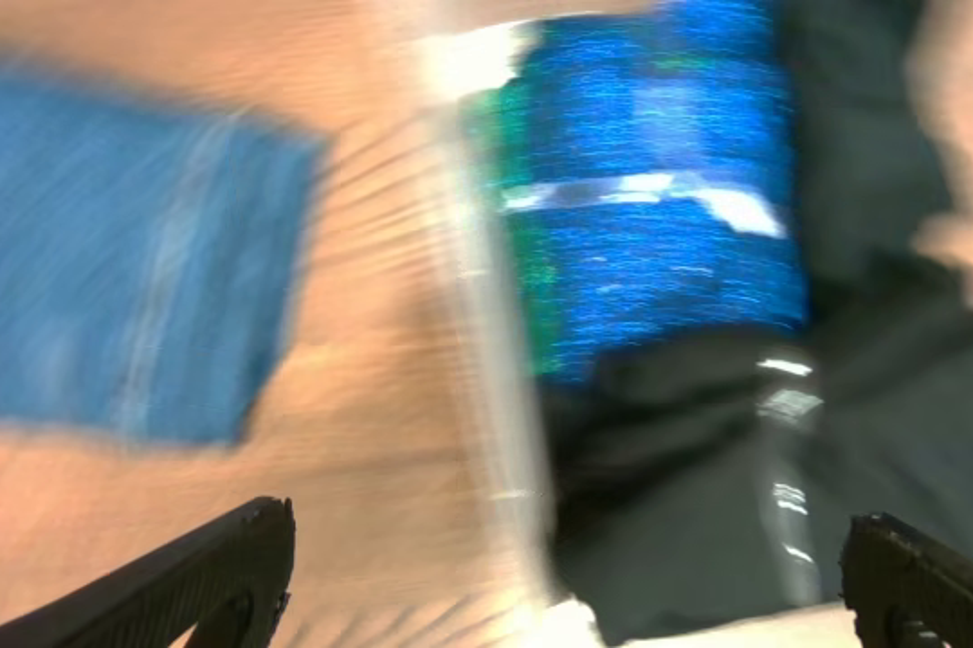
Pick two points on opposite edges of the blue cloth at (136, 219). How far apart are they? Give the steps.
Real size ~ 17.7 cm
Opposite edges: (97, 428), (158, 106)
Size in the image = sqrt((158 - 97)**2 + (428 - 106)**2) = 328 px
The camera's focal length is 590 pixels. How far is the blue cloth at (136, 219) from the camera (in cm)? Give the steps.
Distance = focal length * real size / size in the image = 590 * 17.7 / 328 = 31.8 cm
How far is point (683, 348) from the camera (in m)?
0.288
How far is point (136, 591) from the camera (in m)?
0.062
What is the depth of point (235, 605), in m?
0.080
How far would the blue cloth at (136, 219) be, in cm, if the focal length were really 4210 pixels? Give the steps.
Distance = focal length * real size / size in the image = 4210 * 17.7 / 328 = 227.2 cm
